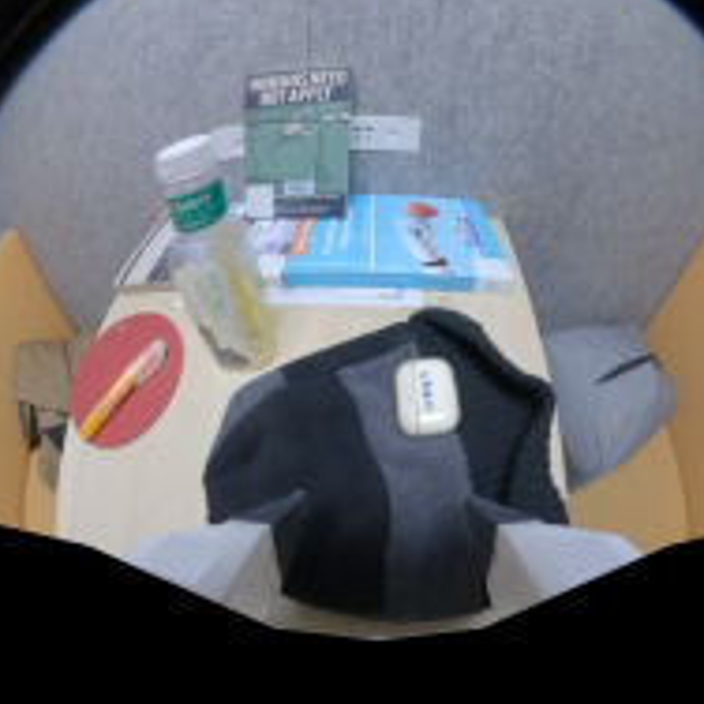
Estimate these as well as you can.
Relative to the camera, the red disc at (106, 361) is deeper than the green-and-white tub at (192, 189) by 0.137m.
The range from the camera to the dark crumpled garment at (353, 488) is 0.198m.
As the crow flies, the pale table at (147, 488) to the blue book at (398, 241) is 0.369m.
The sign card at (301, 140) lies at roughly 0.339m from the camera.
From the viewpoint of this photo, the spot at (132, 316) is 0.340m away.
The blue book at (398, 241) appears at a camera distance of 0.369m.
The pale table at (147, 488) lies at roughly 0.221m from the camera.
Seen from the camera, of the spot at (398, 353) and the spot at (623, 529) the further one is the spot at (623, 529).
